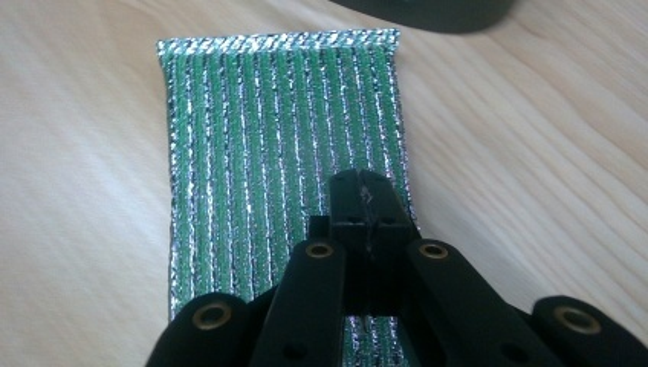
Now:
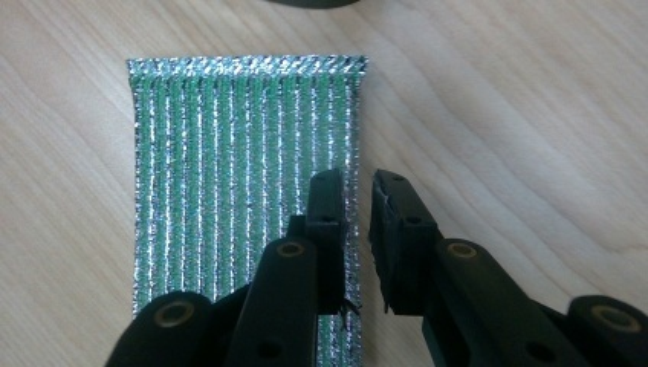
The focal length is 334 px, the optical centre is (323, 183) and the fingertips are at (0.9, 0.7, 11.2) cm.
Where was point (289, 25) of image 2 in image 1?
[430, 48]
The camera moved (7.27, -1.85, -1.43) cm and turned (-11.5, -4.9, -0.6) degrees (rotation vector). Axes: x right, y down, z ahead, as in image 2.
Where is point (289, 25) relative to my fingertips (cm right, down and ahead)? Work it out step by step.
In image 1: (430, 48)
Lens distortion: small
Corrected for the turn = (430, 48) rotated by (11.5, 4.9, 0.6) degrees = (479, -43)
Disparity in x = 479 - 289 = 190 px
Pixels from centre = 479 - 323 = 156 px
Depth = (focal length * move right - pixels from centre * move ahead) / disparity = (334 * 7.27 - 156 * (-1.43)) / 190 = (2428.18 - (-223.08)) / 190 = 2651.26 / 190 = 14.0 cm
Right of the camera = (x - centre x) * depth / focal length = (289 - 323) * 14.0 / 334 = -1.4 cm
Down from the camera = (y - centre y) * depth / focal length = (25 - 183) * 14.0 / 334 = -6.6 cm
From the fingertips = (right, down, depth) - fingertips = (-1.4, -6.6, 14.0) - (0.9, 0.7, 11.2) = (-2.3, -7.3, 2.8) cm
Is that point where the fingertips would close? no
